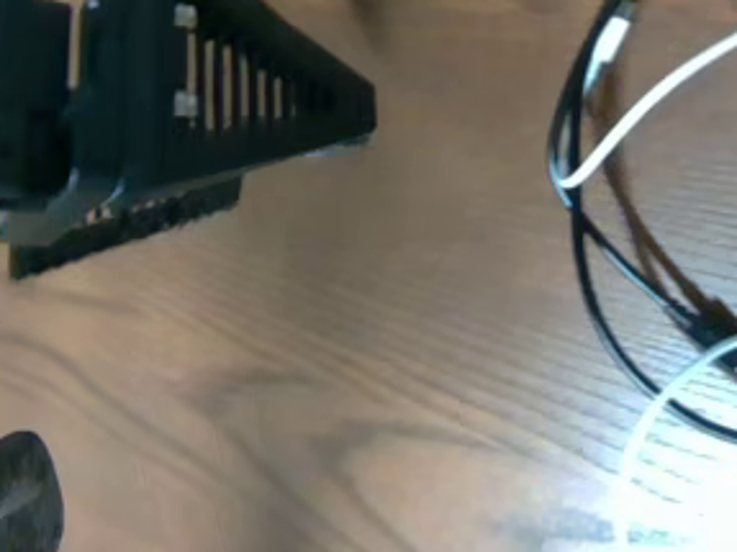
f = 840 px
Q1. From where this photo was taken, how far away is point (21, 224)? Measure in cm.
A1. 19.2 cm

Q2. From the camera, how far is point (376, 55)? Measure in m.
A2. 0.367 m

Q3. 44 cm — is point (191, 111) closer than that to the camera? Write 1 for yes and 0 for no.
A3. 1

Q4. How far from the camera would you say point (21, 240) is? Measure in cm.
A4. 19.9 cm

